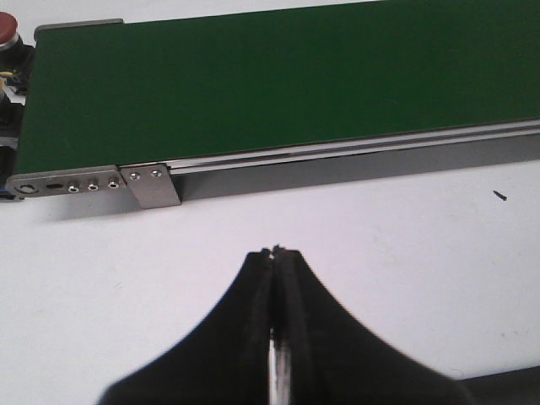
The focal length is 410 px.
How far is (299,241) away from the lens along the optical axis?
354 mm

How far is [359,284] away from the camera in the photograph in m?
0.336

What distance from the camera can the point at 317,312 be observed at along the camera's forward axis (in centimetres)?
8.4

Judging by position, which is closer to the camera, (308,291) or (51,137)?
(308,291)

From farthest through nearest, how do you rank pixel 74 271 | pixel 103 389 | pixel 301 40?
pixel 301 40 > pixel 74 271 > pixel 103 389

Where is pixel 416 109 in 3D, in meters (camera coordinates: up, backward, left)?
(0.060, -0.332, -0.116)

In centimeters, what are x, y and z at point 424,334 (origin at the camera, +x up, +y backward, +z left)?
(-11.5, -31.8, -11.8)

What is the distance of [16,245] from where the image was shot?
0.349 m

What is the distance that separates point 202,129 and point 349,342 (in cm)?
26.9

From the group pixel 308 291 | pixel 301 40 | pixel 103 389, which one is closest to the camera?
pixel 308 291

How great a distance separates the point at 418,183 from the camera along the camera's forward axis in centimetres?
38.1

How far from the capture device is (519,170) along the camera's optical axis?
389 mm

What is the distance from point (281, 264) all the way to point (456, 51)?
326 millimetres

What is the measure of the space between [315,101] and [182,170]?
119 millimetres

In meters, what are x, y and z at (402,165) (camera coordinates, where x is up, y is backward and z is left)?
(0.017, -0.390, -0.123)

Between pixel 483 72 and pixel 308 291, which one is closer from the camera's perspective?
pixel 308 291

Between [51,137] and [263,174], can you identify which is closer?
[51,137]

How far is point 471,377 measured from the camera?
305mm

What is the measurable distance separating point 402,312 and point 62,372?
25.8 centimetres

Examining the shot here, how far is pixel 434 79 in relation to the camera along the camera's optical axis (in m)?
0.346

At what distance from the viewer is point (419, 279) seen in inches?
13.33

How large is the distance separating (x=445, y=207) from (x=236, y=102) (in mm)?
205

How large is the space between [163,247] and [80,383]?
0.369 feet
